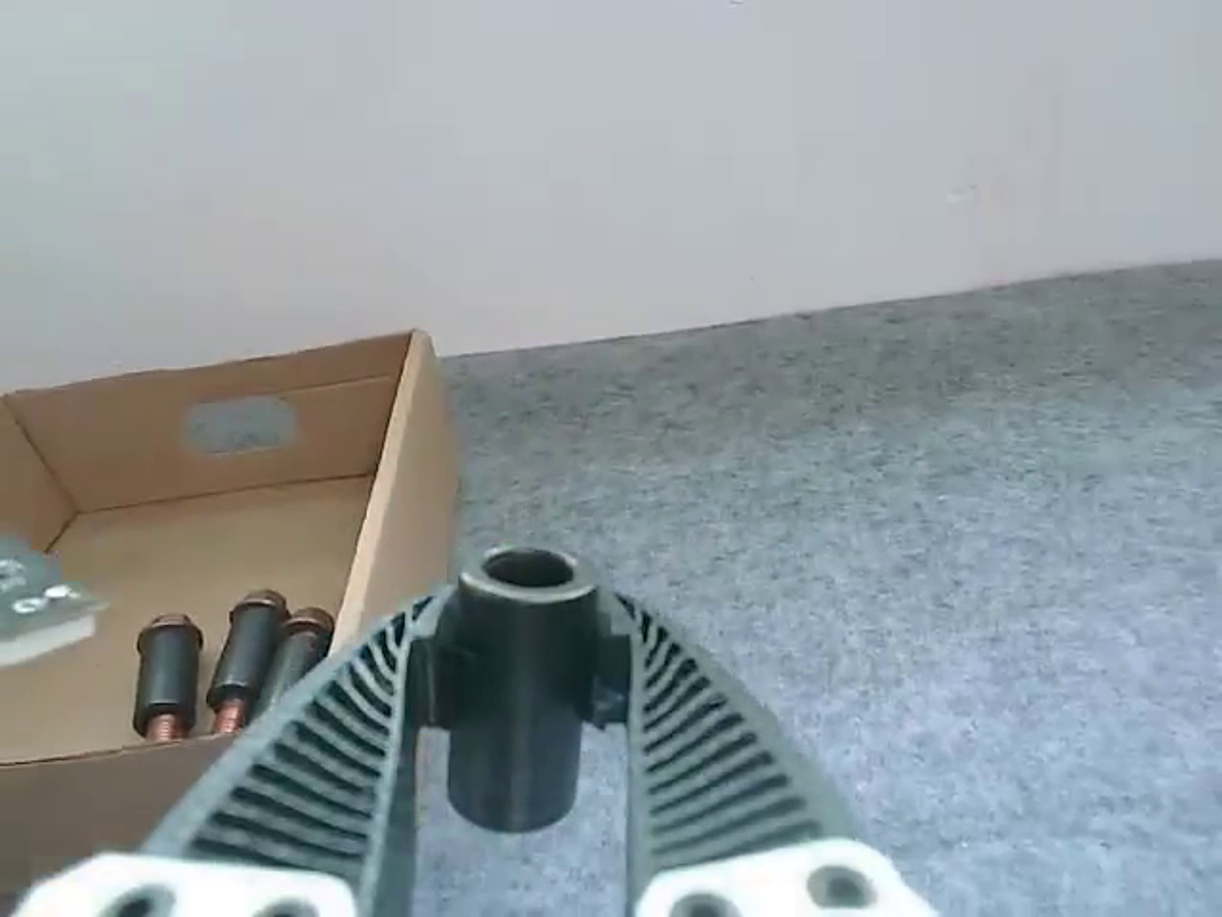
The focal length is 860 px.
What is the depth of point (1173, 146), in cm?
41.4
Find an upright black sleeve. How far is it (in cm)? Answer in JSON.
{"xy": [522, 747], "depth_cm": 12.2}
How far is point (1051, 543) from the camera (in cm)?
30.4
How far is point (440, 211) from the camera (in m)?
0.429
